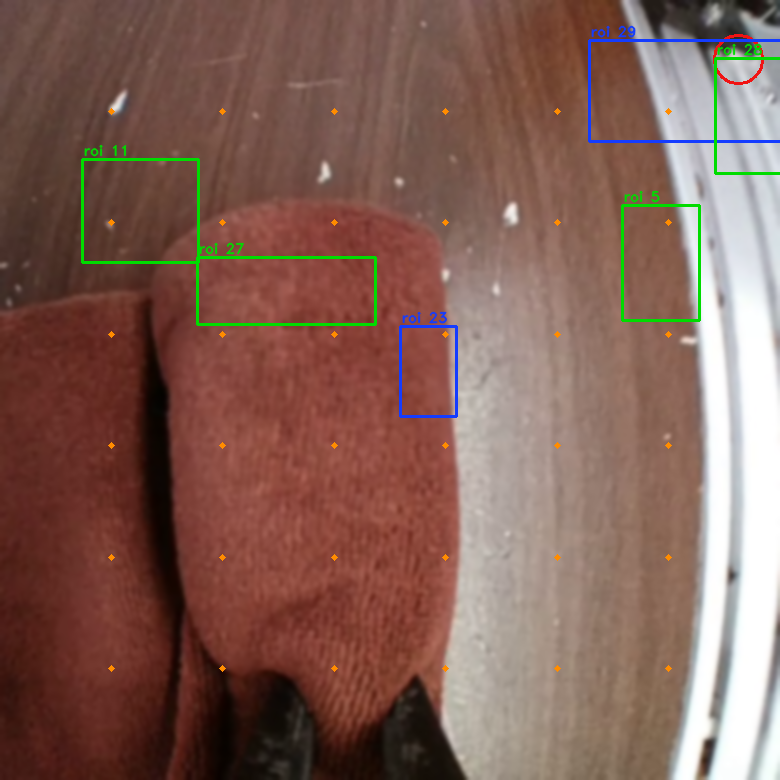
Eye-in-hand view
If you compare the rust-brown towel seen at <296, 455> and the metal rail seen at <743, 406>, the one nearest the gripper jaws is the rust-brown towel.
